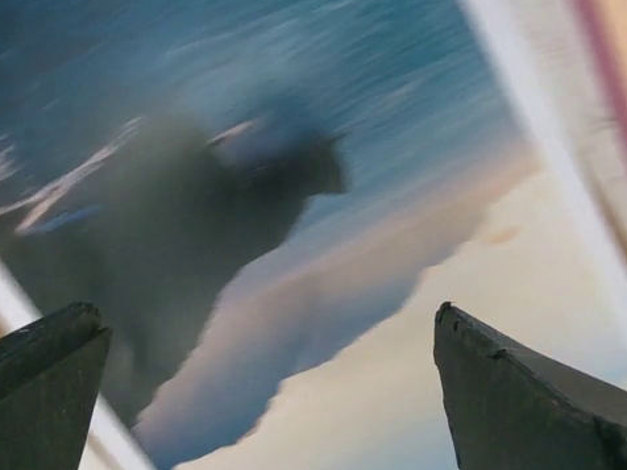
**What's the z-distance of the spot at column 92, row 464 from the camera?**
~0.313 m

**I want to know how far the spot at column 557, row 161 is from the camera.**
~0.306 m

**Is the spot at column 207, row 8 out past 0.2 m from the camera?**
yes

